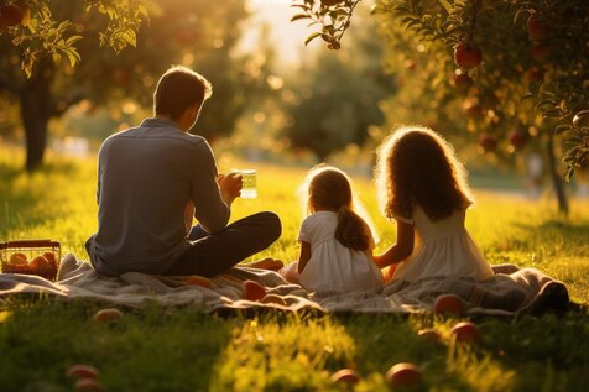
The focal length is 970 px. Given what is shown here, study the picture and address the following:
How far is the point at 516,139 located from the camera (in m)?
12.4

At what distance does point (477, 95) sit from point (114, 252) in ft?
17.3

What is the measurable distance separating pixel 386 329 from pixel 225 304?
37.2 inches

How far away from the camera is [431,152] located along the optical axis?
21.2 ft

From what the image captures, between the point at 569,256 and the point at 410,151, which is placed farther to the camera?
the point at 569,256

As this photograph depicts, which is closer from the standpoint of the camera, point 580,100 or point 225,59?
point 580,100

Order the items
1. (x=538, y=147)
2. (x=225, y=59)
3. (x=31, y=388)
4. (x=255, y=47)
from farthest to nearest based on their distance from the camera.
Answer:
(x=255, y=47), (x=225, y=59), (x=538, y=147), (x=31, y=388)

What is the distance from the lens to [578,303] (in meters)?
6.26

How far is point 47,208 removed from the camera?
12.3m

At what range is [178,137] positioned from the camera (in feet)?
20.8

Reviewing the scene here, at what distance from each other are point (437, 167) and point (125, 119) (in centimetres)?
4884

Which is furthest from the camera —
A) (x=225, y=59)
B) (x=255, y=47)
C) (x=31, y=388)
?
(x=255, y=47)

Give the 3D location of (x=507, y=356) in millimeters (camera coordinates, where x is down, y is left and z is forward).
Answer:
(802, -1064, 4917)

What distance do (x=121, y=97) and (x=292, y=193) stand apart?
4344mm

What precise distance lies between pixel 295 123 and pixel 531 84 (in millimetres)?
33871

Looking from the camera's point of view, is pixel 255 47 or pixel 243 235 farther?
pixel 255 47

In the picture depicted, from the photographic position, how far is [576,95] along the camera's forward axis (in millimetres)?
7155

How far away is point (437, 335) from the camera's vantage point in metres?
5.03

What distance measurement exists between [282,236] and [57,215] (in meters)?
3.10

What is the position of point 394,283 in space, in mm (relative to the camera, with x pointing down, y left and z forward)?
(584, -661, 6513)

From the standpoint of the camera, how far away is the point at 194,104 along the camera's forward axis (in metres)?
6.52

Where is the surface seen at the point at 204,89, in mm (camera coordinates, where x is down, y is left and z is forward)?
(-726, 612, 6614)

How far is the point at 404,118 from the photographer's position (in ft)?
54.6
